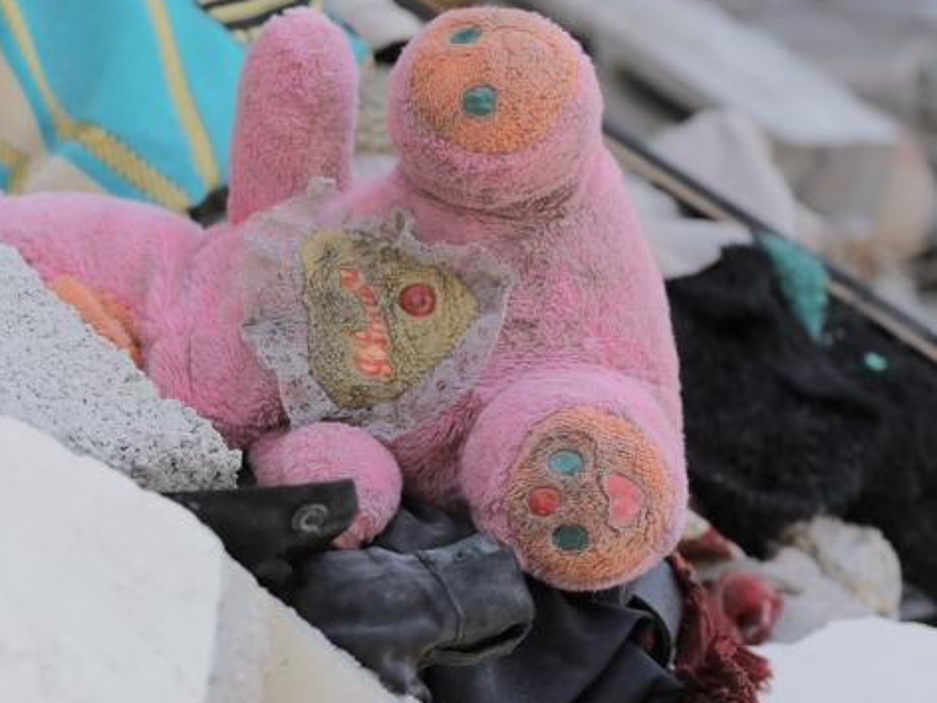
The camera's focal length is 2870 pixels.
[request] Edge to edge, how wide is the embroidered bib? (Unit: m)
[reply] 0.12 m
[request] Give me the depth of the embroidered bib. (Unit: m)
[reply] 1.30 m
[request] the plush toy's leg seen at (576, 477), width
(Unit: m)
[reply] 0.10 m
